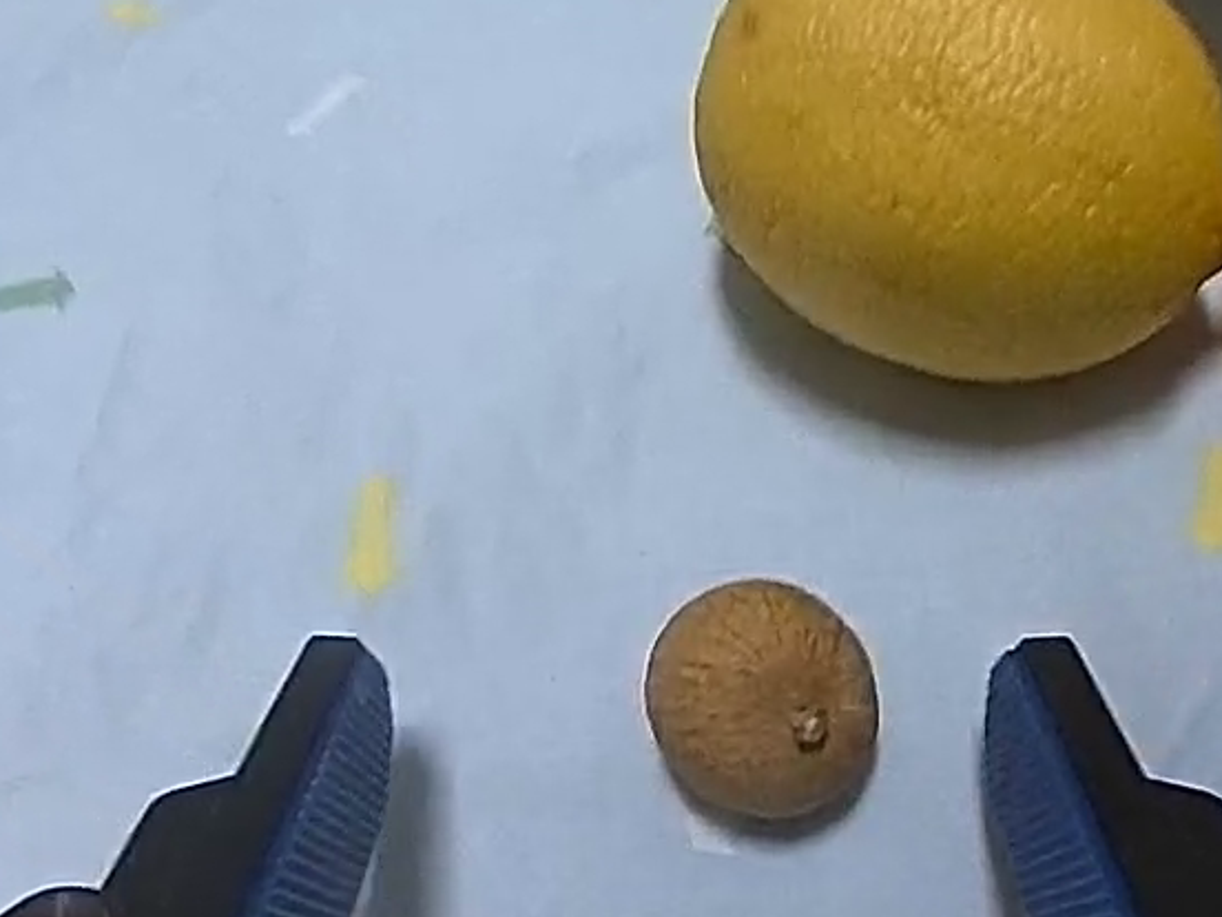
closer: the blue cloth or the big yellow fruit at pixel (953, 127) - The big yellow fruit.
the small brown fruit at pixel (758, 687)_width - 2.1 cm.
